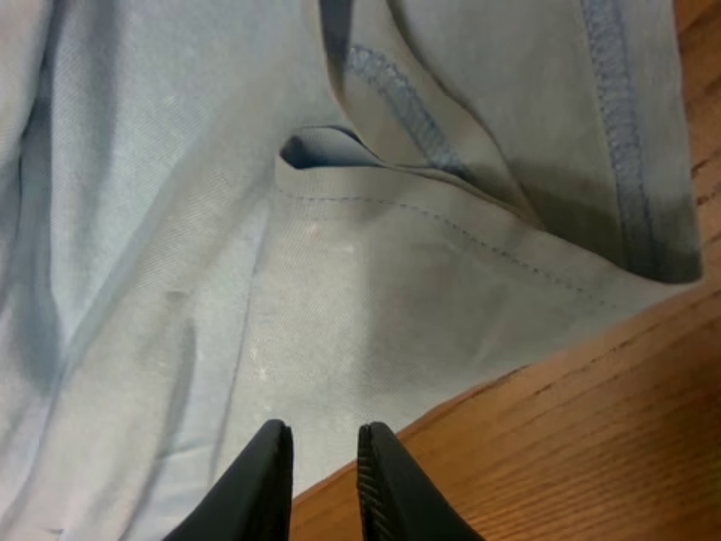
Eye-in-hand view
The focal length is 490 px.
The straight-line distance between the surface at (675, 149) and the surface at (343, 129) is 0.075m.
The straight-line distance between the surface at (147, 268) and the surface at (451, 21) is 0.113m.
The straight-line distance between the surface at (436, 450) and the surface at (700, 379) is 0.083m.
Looking through the camera, the surface at (700, 379) is about 0.141m away.
Measured from the camera, the surface at (343, 129) is 0.122m away.
From the viewpoint, the surface at (147, 268) is farther than the surface at (451, 21) by approximately 0.044m.
